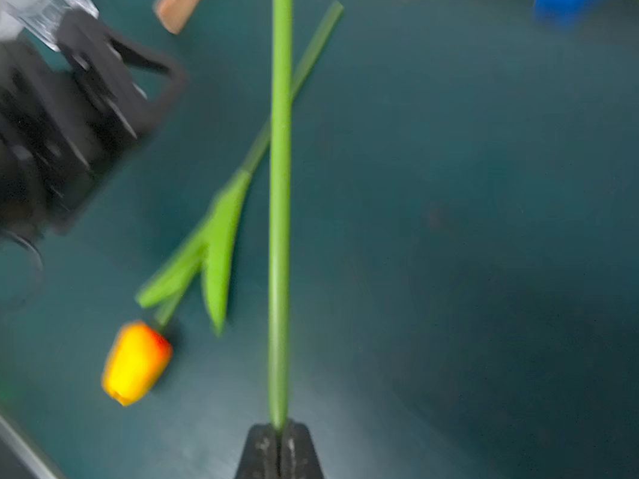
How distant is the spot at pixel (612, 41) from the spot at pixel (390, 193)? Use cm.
18.1 cm
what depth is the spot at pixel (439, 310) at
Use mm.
262 mm
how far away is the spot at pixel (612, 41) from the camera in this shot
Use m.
0.304 m
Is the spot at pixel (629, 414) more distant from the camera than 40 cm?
no
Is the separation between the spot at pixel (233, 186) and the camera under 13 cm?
no
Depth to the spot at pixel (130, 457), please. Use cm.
25.9 cm
